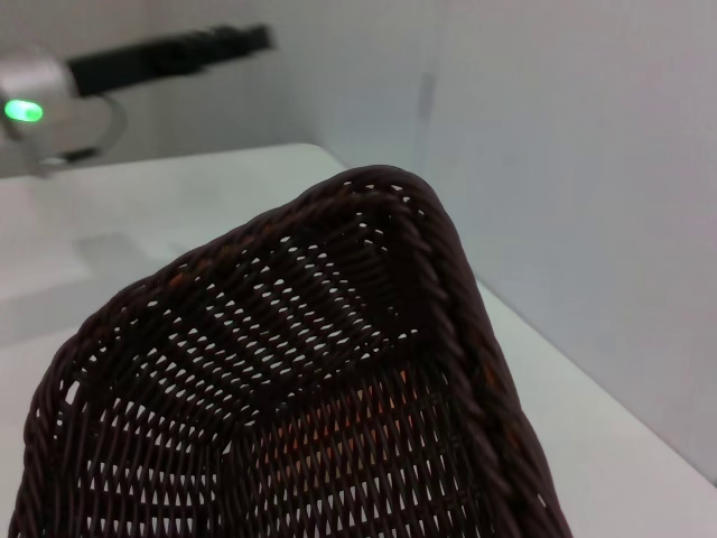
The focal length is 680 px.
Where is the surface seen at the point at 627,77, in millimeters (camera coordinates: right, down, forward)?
(175, -129, 458)

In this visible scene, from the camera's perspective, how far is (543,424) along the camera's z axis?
527 mm

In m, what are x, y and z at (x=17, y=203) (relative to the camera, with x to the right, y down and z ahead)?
(-0.346, -0.067, 0.679)

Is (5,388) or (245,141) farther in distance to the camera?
(245,141)

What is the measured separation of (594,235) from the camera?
52.3 cm

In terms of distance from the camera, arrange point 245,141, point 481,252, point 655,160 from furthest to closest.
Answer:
point 245,141, point 481,252, point 655,160

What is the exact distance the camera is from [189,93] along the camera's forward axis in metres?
1.181

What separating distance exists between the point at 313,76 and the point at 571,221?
1.360 ft

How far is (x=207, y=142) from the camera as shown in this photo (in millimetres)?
1176

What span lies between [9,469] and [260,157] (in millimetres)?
494

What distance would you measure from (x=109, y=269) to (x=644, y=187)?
45.4 centimetres

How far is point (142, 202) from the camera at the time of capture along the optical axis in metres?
0.715

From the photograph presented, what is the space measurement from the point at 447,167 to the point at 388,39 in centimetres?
14.7

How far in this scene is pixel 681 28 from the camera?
0.416 m

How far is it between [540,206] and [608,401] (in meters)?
0.168

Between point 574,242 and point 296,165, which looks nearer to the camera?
point 574,242

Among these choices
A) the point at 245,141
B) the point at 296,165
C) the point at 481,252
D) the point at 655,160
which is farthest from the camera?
the point at 245,141

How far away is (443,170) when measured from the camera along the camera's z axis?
661 millimetres

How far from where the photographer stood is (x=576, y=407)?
54.5cm

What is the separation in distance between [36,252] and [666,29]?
54.1 cm

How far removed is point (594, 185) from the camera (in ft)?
1.668

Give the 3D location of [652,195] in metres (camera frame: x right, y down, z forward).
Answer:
(0.196, -0.051, 0.469)

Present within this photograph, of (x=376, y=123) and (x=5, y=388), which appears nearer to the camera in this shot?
(x=5, y=388)
